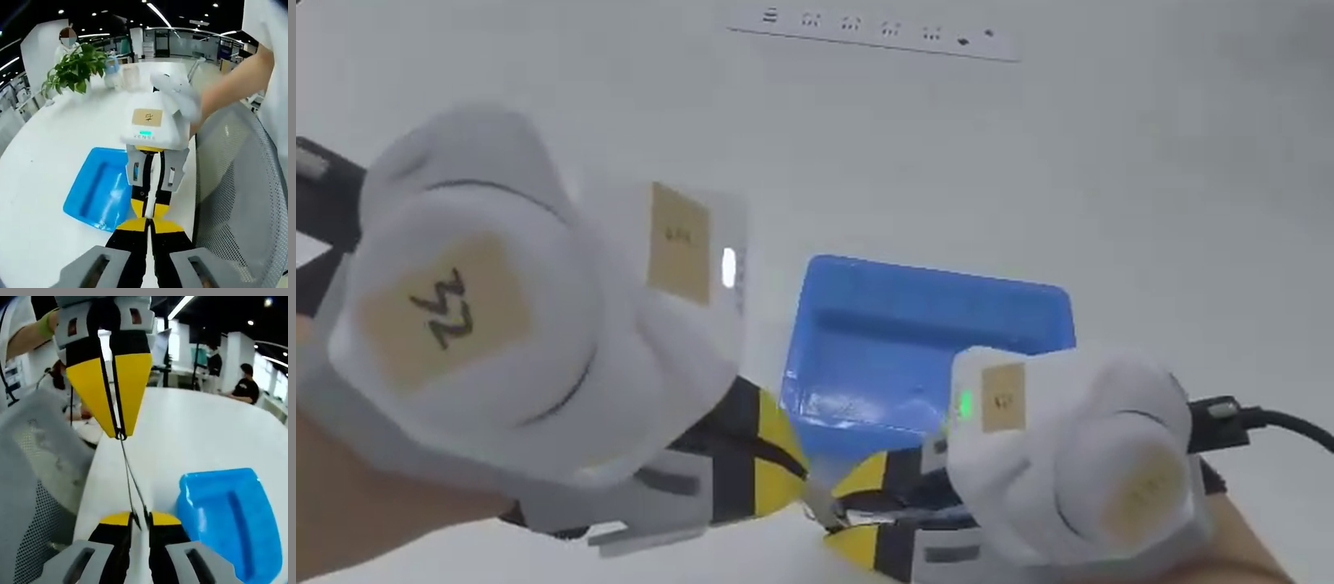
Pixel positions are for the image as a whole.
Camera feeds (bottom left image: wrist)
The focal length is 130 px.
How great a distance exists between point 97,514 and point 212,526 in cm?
15.5

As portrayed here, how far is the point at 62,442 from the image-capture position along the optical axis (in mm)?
179

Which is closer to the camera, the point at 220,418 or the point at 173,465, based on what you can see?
the point at 173,465

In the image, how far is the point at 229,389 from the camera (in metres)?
2.793

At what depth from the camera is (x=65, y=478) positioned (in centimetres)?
17.2

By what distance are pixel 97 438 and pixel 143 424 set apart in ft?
1.095

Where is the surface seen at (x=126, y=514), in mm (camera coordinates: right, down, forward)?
(-14, 61, 90)

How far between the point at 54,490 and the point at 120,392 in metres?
0.181

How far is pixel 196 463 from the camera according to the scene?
8.50 inches

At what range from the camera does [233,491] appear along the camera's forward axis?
153mm

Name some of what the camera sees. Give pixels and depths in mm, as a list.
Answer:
- thin dark metal tweezers (127, 476): 189 mm

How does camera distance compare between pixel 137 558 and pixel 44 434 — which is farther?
pixel 44 434

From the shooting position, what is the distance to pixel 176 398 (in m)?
0.499

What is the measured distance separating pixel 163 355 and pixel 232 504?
69.8cm

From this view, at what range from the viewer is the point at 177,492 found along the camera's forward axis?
16.9cm

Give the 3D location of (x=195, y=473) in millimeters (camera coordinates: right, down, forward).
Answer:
(59, 37, 132)

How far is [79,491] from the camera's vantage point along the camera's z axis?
183mm

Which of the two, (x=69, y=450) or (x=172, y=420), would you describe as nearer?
(x=69, y=450)
